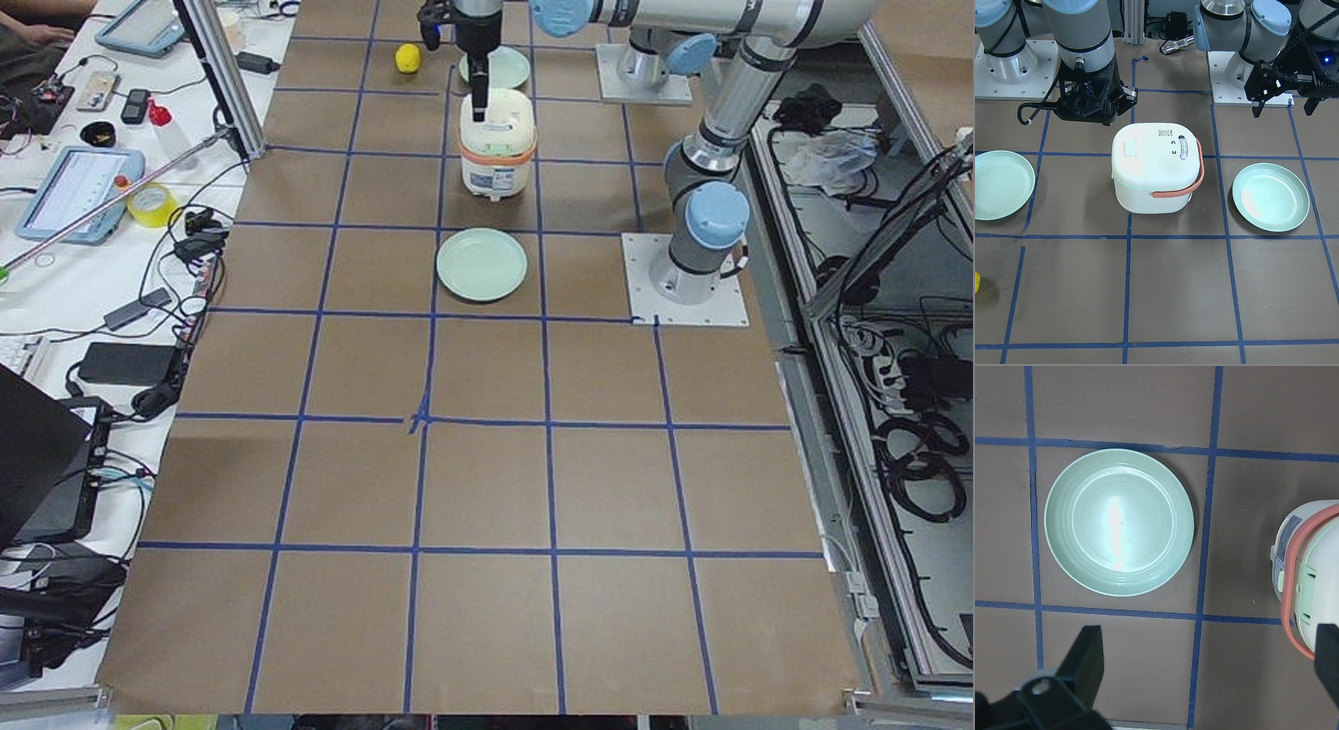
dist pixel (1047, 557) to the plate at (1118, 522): 4.6 in
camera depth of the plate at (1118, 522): 19.4 in
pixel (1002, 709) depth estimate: 4.1 in
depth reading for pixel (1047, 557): 20.3 in
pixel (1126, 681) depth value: 21.2 in
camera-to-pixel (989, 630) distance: 21.4 in
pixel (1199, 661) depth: 20.6 in
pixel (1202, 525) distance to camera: 19.2 in
